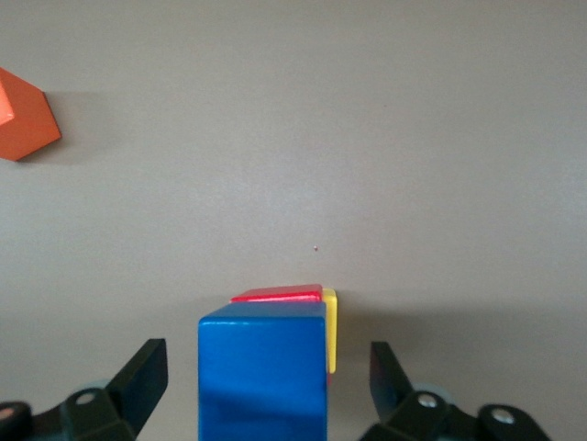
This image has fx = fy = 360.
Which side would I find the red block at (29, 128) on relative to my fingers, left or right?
left
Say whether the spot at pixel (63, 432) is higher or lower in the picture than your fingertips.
lower
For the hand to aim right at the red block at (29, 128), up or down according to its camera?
up
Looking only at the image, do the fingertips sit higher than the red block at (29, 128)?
no
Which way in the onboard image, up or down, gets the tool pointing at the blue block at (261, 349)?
up
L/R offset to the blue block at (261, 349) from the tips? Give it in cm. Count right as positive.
-0.3
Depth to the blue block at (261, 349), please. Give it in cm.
13.8
